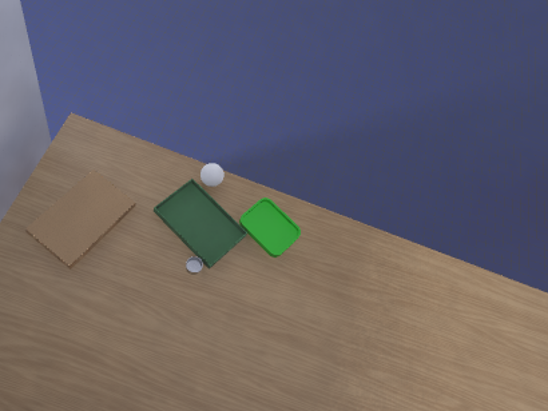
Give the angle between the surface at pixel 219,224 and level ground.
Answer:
approx. 1 deg
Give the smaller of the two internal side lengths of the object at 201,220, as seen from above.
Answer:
approx. 117 mm
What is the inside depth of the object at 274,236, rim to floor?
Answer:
approx. 11 mm
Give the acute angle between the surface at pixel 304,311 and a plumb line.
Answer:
approx. 90 deg
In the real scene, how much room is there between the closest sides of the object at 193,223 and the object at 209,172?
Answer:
approx. 12 mm
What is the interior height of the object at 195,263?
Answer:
approx. 17 mm
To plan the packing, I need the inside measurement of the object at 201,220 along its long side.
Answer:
approx. 184 mm
